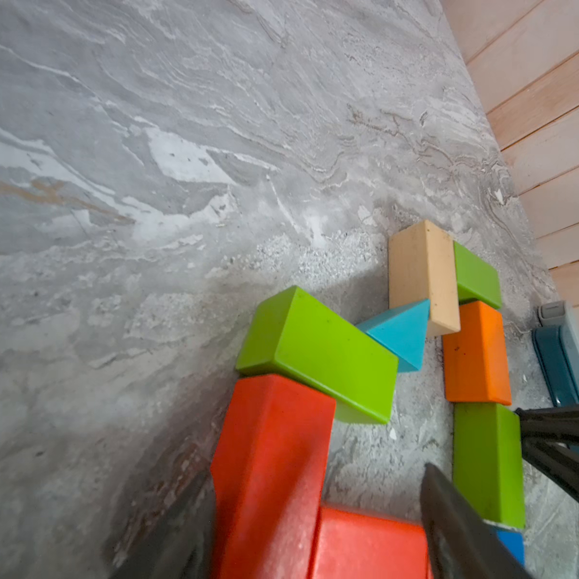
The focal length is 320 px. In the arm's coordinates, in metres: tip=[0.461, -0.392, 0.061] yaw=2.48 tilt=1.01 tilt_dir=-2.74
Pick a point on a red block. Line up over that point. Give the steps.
Red block: at (275, 461)
Where the gripper would land: (303, 476)
Error right in the picture ≈ -0.011 m
Error up in the picture ≈ 0.004 m
Picture right, in the arm's axes = (cos(yaw), sin(yaw)) = (cos(2.48), sin(2.48)) = (-0.789, 0.614)
Picture up, in the arm's axes = (-sin(yaw), cos(yaw)) = (-0.614, -0.789)
Move = error right × picture right + error up × picture up = -0.011 × (-0.789, 0.614) + 0.004 × (-0.614, -0.789) = (0.006, -0.010) m
Target = tip + move = (0.461, -0.392) + (0.006, -0.010) = (0.467, -0.402) m
Distance to move = √(0.006² + (-0.010)²) = 0.012 m
Lined up already (within 0.02 m)? 0.012 < 0.02, so yes
